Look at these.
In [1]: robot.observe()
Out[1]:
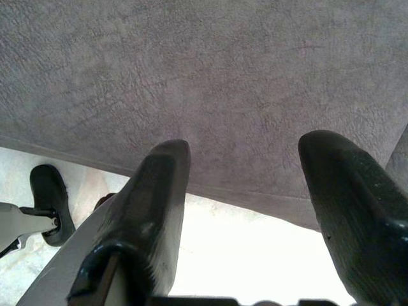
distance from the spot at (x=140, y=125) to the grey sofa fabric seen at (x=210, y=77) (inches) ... 2.7
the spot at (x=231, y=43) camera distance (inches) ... 7.3
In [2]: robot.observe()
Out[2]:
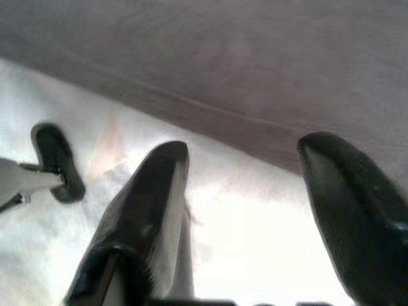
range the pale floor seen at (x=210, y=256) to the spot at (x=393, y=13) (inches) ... 23.8
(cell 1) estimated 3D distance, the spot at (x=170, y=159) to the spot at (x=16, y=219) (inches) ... 19.3
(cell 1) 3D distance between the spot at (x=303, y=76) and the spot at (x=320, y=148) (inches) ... 5.1
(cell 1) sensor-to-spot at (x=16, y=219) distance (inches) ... 17.2
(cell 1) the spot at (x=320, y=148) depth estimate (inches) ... 3.4
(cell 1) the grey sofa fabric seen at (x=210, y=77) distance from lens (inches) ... 7.6
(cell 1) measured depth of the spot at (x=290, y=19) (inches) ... 7.3
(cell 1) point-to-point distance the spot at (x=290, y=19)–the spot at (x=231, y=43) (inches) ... 1.8
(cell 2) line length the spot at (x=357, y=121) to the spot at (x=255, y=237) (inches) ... 19.3
